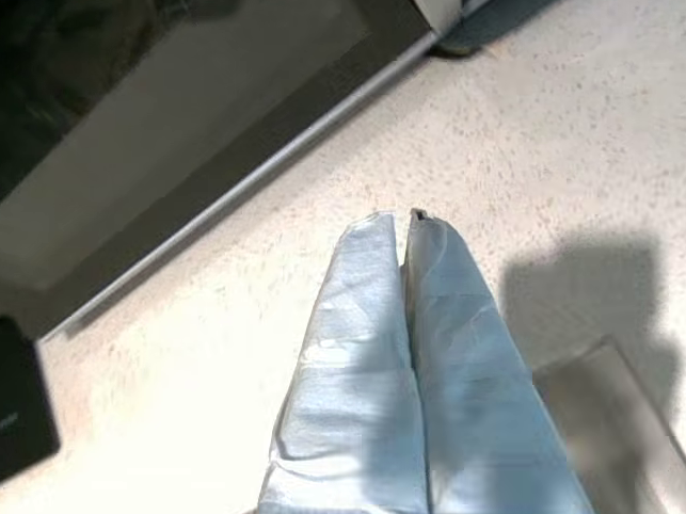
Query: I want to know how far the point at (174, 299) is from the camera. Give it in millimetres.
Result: 526 mm.
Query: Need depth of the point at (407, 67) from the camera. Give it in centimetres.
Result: 52.0 cm.
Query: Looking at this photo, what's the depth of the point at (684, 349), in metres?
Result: 0.398 m.
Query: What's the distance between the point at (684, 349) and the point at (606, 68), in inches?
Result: 7.7 in.
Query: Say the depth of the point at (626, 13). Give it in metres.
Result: 0.474 m.
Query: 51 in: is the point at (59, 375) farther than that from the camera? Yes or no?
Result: No.
